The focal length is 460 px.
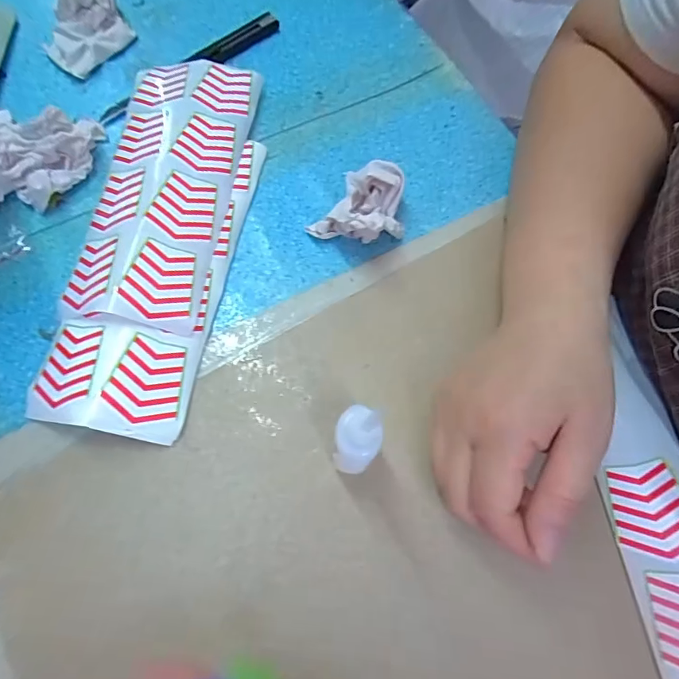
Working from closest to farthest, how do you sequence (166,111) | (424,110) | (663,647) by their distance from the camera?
(663,647) < (166,111) < (424,110)

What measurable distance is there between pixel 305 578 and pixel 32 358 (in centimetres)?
20.5

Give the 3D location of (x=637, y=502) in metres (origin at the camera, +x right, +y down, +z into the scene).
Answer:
(0.165, 0.091, 0.263)

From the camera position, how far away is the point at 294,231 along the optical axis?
12.42 inches

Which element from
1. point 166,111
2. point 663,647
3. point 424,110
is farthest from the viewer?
point 424,110

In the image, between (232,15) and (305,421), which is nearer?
(305,421)

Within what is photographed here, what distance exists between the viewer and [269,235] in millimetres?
313

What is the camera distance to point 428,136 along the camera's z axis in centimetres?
35.2

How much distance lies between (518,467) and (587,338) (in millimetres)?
72

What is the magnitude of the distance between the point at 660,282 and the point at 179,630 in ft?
0.962

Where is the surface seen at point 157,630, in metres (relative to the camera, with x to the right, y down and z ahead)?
(-0.091, 0.144, 0.227)

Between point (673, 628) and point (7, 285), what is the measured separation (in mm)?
426

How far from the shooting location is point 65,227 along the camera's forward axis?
0.300 meters

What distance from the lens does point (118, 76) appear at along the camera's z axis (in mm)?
347

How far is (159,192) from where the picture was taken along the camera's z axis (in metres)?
0.284

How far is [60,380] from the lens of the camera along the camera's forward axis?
9.80 inches

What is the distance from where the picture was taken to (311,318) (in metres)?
0.294

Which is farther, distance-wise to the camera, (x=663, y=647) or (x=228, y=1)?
(x=228, y=1)

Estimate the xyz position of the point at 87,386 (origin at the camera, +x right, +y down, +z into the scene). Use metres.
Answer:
(-0.137, 0.025, 0.244)

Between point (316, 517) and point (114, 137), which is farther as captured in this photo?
point (114, 137)

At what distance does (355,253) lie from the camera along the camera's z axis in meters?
0.314

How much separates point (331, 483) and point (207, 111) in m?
0.266

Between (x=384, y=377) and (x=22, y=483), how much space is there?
0.703ft
